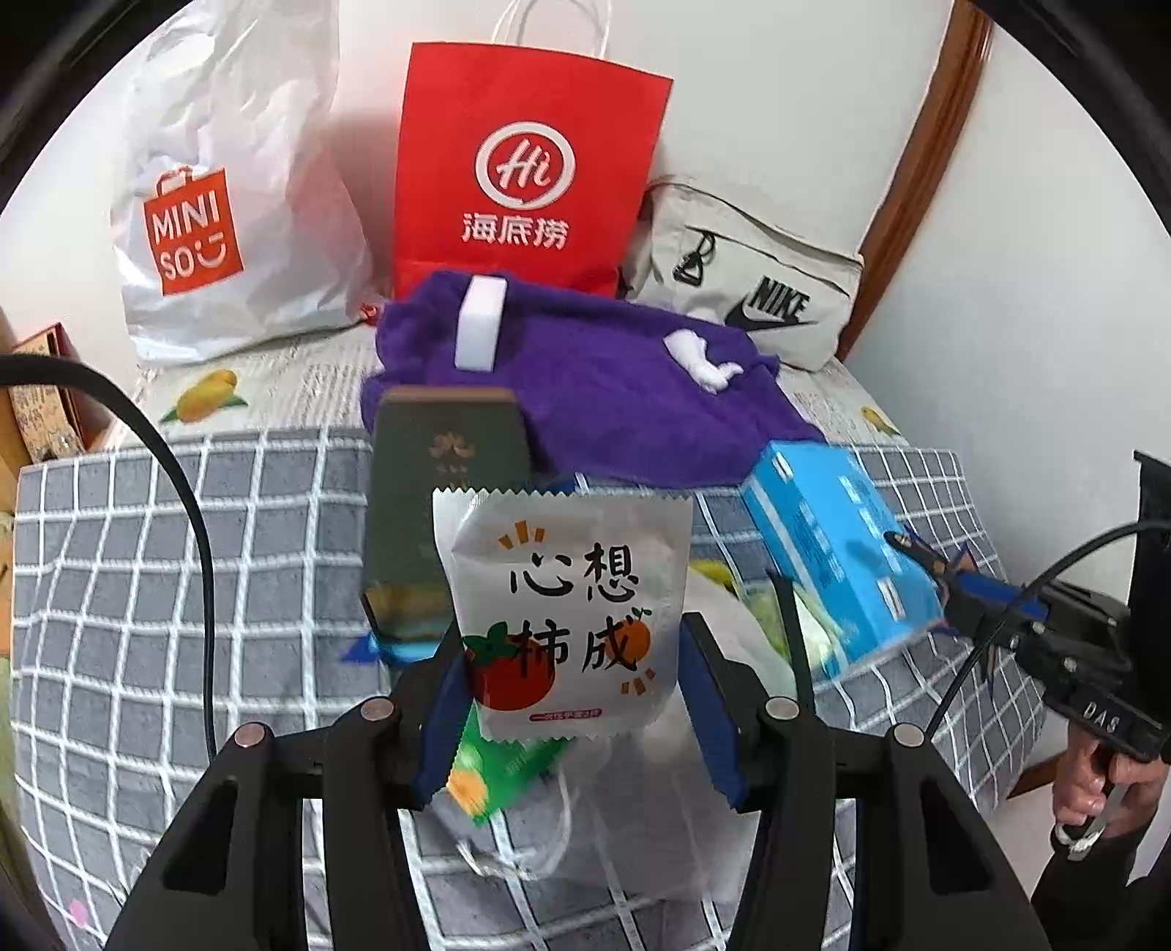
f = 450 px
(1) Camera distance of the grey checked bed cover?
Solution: around 20.9cm
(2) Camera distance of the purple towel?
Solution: around 28.8cm
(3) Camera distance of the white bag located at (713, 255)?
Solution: around 40.6cm
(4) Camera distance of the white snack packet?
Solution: around 10.1cm
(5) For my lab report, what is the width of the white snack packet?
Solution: around 5.4cm
